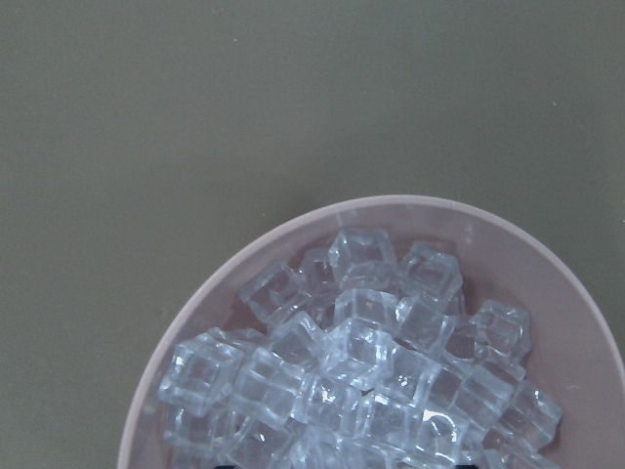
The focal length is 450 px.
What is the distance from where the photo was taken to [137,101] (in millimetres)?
243

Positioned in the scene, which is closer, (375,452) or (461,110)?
(375,452)

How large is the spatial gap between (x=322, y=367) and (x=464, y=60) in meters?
0.212

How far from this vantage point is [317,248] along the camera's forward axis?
0.675 ft

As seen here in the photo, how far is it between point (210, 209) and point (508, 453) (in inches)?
7.43

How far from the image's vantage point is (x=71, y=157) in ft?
0.770

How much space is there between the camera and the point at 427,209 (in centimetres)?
18.1

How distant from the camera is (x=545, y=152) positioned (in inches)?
11.62

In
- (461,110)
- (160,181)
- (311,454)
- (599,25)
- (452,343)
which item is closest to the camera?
(311,454)

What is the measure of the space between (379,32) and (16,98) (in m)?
0.204

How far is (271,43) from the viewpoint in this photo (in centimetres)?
26.0

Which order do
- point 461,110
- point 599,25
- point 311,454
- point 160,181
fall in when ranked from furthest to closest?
point 599,25
point 461,110
point 160,181
point 311,454

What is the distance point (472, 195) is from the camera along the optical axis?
28.2 cm

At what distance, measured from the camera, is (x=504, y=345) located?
217mm

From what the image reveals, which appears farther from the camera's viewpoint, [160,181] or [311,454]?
[160,181]

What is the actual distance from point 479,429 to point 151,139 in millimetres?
217

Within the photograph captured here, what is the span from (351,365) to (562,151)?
0.213 m

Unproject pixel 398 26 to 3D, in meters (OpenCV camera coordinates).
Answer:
(0.053, -0.129, 0.278)

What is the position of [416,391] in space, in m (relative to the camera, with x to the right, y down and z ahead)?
(0.045, 0.068, 0.199)

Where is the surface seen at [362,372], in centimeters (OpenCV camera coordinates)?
(2.1, 5.7, 19.2)

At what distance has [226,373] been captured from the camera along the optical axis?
180mm

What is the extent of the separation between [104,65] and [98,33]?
0.018 meters
